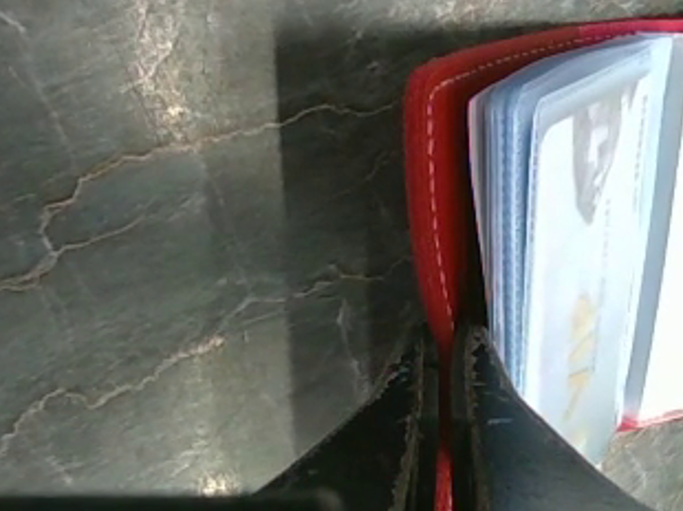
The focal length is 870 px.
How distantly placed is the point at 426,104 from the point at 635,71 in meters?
0.049

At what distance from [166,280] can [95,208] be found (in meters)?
0.017

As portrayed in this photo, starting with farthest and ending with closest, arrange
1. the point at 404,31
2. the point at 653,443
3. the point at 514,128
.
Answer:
the point at 653,443 > the point at 404,31 > the point at 514,128

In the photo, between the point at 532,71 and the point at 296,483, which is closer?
the point at 296,483

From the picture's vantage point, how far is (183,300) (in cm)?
14.6

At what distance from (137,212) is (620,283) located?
0.306ft

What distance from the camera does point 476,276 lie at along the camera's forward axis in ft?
0.461

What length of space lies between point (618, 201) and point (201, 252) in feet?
0.249

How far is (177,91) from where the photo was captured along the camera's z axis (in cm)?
13.3

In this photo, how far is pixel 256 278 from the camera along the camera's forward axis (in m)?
0.152

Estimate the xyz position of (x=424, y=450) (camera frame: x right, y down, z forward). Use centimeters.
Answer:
(0.9, 2.1, 9.3)

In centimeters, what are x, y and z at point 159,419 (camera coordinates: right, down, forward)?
(-3.0, 2.8, 15.2)

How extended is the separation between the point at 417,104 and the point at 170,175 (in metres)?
0.040

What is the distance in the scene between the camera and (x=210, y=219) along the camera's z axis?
0.143m

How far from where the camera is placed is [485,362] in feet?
0.405

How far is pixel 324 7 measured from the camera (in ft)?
0.458

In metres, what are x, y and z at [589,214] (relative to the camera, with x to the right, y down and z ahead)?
(0.044, -0.007, 0.148)

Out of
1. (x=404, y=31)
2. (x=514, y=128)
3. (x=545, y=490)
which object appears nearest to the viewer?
(x=545, y=490)

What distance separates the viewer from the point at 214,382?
0.155 m

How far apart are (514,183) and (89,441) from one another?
8.0 cm

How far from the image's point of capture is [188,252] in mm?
144

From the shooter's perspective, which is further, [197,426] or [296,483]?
[197,426]

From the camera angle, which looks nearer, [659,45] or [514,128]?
[514,128]
